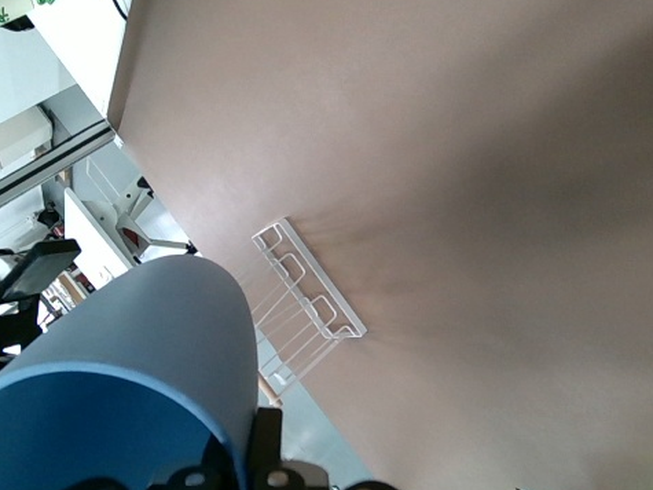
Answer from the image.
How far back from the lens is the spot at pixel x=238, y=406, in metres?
0.137 metres
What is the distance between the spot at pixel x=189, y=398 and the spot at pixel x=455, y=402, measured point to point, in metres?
0.740 metres
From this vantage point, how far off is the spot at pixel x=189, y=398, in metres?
0.118 metres
